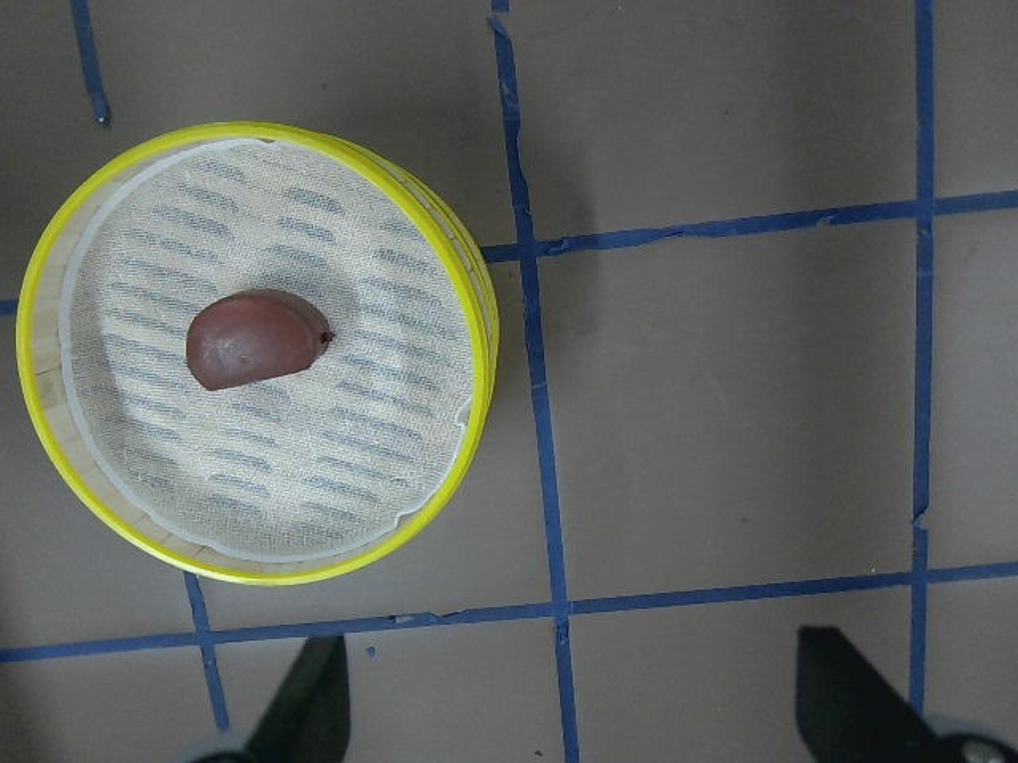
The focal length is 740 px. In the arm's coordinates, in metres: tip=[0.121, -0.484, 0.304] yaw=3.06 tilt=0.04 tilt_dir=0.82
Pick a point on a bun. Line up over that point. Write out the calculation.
Bun: pixel (255, 340)
Where the gripper would land: (546, 401)
Offset right in the image ≈ -0.139 m
Offset up in the image ≈ 0.052 m
Image right, in the arm's axes = (cos(yaw), sin(yaw)) = (cos(3.06), sin(3.06)) = (-0.997, 0.082)
Image up, in the arm's axes = (-sin(yaw), cos(yaw)) = (-0.082, -0.997)
Move = offset right · image right + offset up · image up = -0.139 · (-0.997, 0.082) + 0.052 · (-0.082, -0.997) = (0.134, -0.063) m
Target = tip + move = (0.121, -0.484) + (0.134, -0.063) = (0.255, -0.547) m
Length of the move = √(0.134² + (-0.063)²) = 0.148 m
Lined up already (within 0.02 m)? 0.148 ≥ 0.02, so no
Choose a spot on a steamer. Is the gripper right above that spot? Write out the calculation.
Steamer: pixel (476, 317)
Where the gripper would land: (546, 401)
Offset right in the image ≈ -0.033 m
Offset up in the image ≈ 0.062 m
Image right, in the arm's axes = (cos(yaw), sin(yaw)) = (cos(3.06), sin(3.06)) = (-0.997, 0.082)
Image up, in the arm's axes = (-sin(yaw), cos(yaw)) = (-0.082, -0.997)
Move = offset right · image right + offset up · image up = -0.033 · (-0.997, 0.082) + 0.062 · (-0.082, -0.997) = (0.028, -0.065) m
Target = tip + move = (0.121, -0.484) + (0.028, -0.065) = (0.149, -0.549) m
Length of the move = √(0.028² + (-0.065)²) = 0.071 m
Lined up (within 0.02 m)? 0.071 ≥ 0.02, so no
